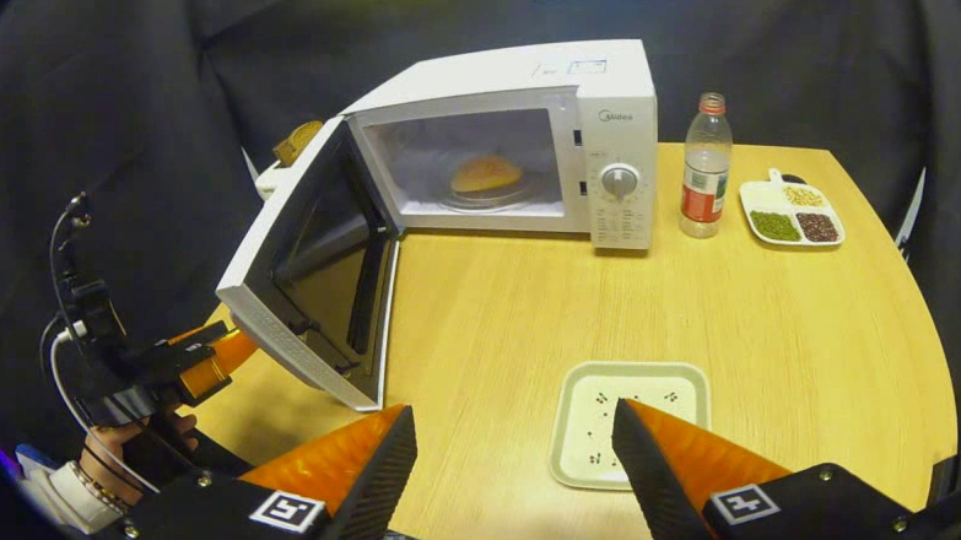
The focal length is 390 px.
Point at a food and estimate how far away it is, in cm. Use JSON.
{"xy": [487, 174], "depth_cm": 60.2}
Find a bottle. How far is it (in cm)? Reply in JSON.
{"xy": [706, 171], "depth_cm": 43.3}
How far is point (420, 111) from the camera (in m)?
0.456
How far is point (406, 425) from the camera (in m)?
0.132
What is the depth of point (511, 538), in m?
0.257
